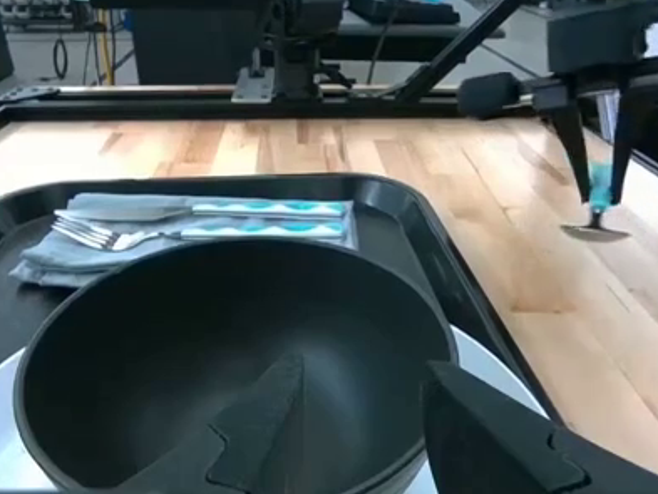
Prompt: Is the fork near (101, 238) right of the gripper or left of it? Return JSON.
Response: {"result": "left"}

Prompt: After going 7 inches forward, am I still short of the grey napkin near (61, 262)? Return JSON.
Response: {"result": true}

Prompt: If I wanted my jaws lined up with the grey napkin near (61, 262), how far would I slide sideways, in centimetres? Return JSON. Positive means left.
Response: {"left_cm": 18.2}

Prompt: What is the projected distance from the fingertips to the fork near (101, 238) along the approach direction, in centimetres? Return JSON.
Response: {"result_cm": 27.2}

